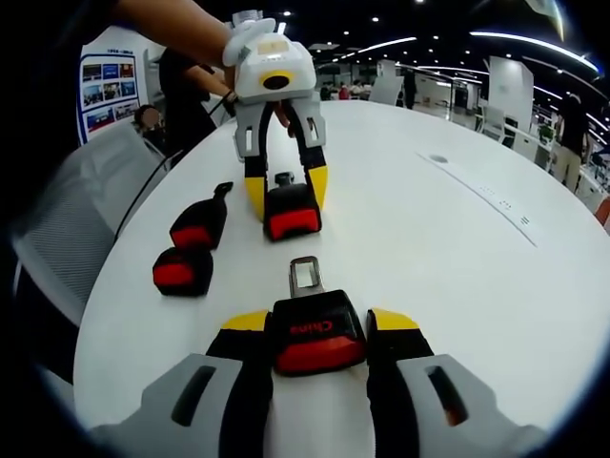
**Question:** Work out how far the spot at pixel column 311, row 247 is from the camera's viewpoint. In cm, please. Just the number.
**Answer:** 17.7

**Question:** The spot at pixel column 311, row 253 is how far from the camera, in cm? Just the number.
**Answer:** 17.2

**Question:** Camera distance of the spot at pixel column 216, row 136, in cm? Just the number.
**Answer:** 72.0

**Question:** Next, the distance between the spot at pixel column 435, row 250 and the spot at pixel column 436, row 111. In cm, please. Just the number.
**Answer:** 612.1

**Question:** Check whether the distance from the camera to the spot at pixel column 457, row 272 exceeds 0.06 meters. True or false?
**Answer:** True.

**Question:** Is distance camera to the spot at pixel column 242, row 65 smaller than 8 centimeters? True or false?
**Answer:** False.

